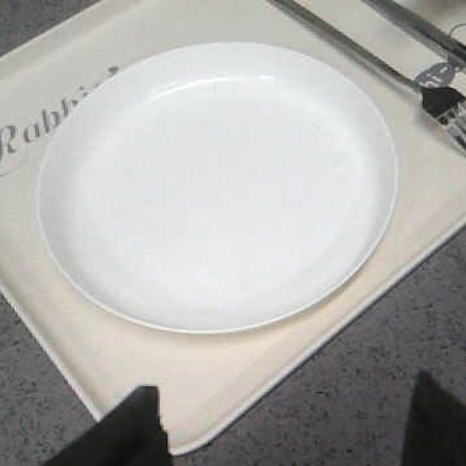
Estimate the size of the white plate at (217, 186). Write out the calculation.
Physical span ≈ 18.2 cm
Edge pixels: (39, 187), (395, 187)
Apparent span = 395 - 39 = 356 px
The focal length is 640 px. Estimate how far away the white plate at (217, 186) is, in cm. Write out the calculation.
Depth = focal length * physical span / apparent span = 640 * 18.2 / 356 = 32.7 cm
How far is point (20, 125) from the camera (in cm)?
37.7
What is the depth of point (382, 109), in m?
0.369
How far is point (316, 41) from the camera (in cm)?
39.8
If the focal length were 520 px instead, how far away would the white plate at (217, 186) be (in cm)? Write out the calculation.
Depth = focal length * physical span / apparent span = 520 * 18.2 / 356 = 26.6 cm
